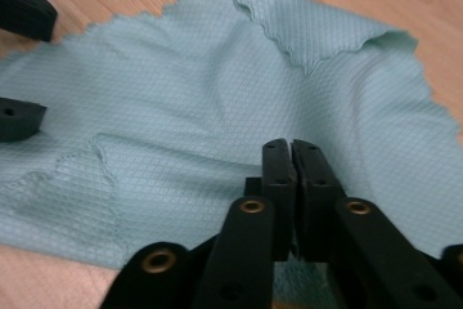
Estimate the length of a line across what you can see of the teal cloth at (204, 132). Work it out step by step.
Physical span ≈ 20.6 cm
Endpoints: (32, 137), (456, 125)
Span in the image = √((456 - 32)² + (137 - 125)²) = 424 px
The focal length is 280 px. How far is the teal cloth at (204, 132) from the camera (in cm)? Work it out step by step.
Distance from the camera = focal length × physical span / span in the image = 280 × 20.6 / 424 = 13.6 cm
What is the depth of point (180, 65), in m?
0.145
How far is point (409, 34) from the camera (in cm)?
15.6
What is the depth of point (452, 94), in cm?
15.1
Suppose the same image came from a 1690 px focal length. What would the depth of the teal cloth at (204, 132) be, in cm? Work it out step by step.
Distance from the camera = focal length × physical span / span in the image = 1690 × 20.6 / 424 = 82.1 cm
